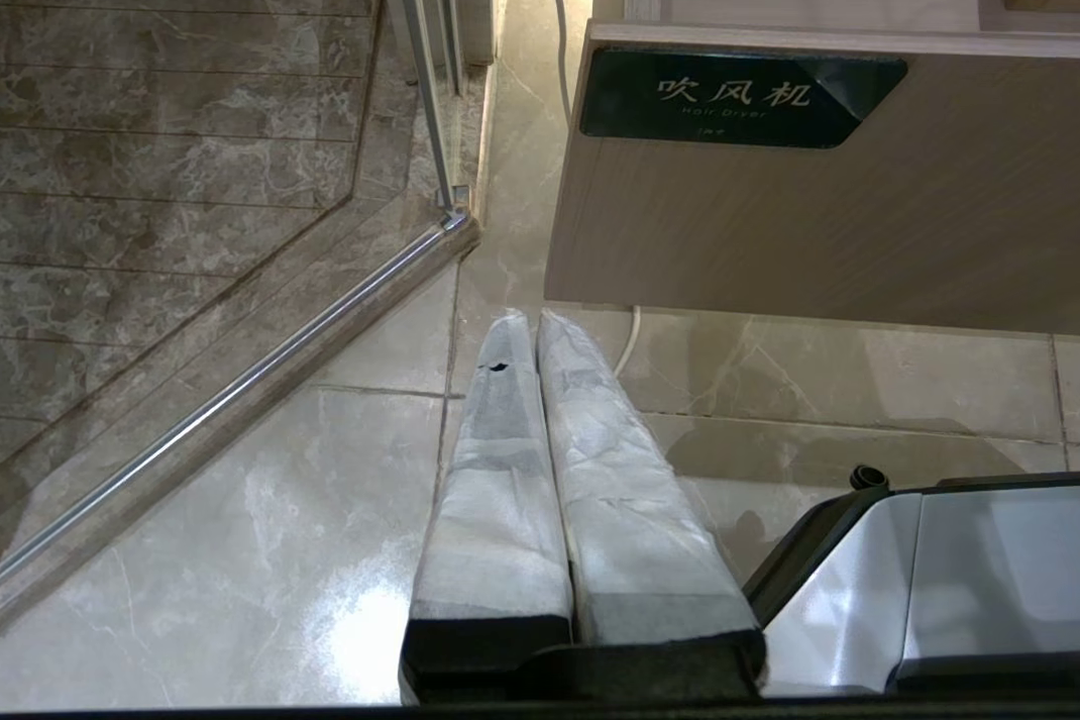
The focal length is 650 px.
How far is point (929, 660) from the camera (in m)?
0.351
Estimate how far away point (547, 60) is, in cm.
73.1
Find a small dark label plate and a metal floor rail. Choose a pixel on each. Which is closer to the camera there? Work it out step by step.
Small dark label plate: at (738, 97), depth ≈ 22.0 cm
Metal floor rail: at (254, 381), depth ≈ 61.0 cm
Comparison: 22.0 < 61.0
Closer to the camera: small dark label plate
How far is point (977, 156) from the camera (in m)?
0.245
